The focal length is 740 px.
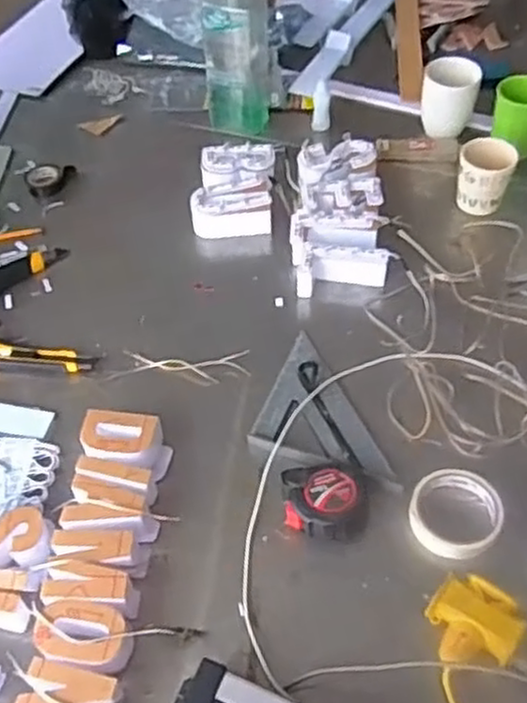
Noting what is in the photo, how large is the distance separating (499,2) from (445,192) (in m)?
0.615

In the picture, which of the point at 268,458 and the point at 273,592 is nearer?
the point at 273,592

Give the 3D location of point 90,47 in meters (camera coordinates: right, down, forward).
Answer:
(-0.332, -0.583, 1.422)

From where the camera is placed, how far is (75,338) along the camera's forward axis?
962mm

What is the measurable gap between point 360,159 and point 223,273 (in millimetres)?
294

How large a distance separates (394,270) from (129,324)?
354mm

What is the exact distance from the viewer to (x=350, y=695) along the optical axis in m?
0.758

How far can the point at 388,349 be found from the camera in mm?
941

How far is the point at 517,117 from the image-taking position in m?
1.141

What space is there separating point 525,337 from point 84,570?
0.585 meters

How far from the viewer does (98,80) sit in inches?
54.54

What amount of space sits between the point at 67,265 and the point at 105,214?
115mm

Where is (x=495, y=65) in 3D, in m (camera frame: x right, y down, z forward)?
(0.440, -0.544, 1.458)

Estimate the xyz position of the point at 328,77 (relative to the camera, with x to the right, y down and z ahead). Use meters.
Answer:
(0.108, -0.458, 1.266)

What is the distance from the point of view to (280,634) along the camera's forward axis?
722 mm

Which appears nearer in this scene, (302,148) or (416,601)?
(416,601)

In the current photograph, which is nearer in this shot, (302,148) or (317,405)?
(317,405)

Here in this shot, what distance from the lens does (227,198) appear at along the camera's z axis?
1085 millimetres

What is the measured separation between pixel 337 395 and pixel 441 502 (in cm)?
17.2

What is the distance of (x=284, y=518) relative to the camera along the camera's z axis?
0.794m

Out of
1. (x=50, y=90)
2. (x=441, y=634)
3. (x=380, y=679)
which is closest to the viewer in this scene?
(x=441, y=634)

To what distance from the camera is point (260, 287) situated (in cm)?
100.5

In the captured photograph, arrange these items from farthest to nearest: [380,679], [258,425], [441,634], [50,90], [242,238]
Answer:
1. [50,90]
2. [242,238]
3. [258,425]
4. [380,679]
5. [441,634]
